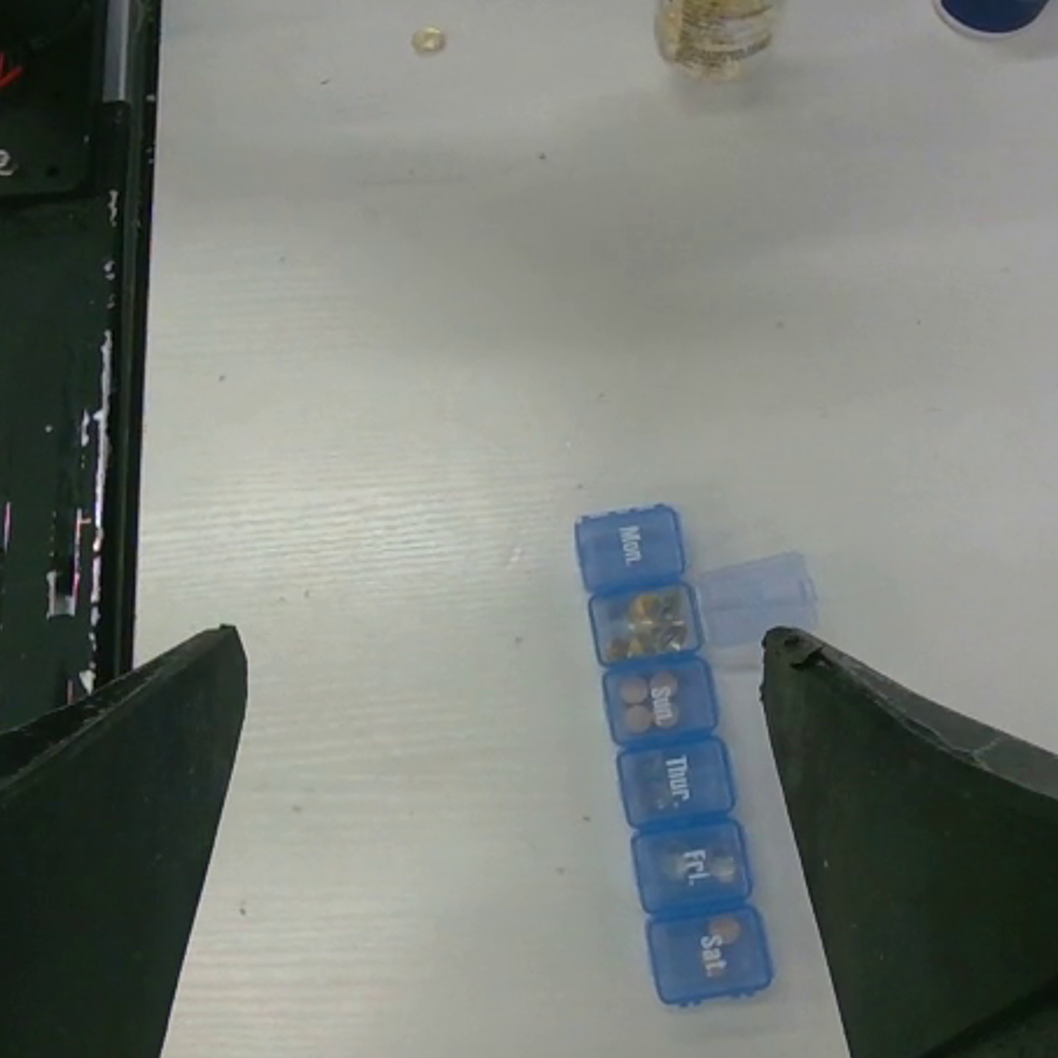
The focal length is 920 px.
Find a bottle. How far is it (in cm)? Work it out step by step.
Location: (713, 24)
Opposite edges: (657, 30), (774, 30)
Span in pixels = 774 - 657 = 117 px
True span ~ 5.0 cm
Depth = focal length * true span / span in pixels = 920 * 5.0 / 117 = 39.3 cm
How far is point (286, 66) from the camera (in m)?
0.415
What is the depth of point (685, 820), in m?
0.310
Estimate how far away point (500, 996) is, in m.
0.319
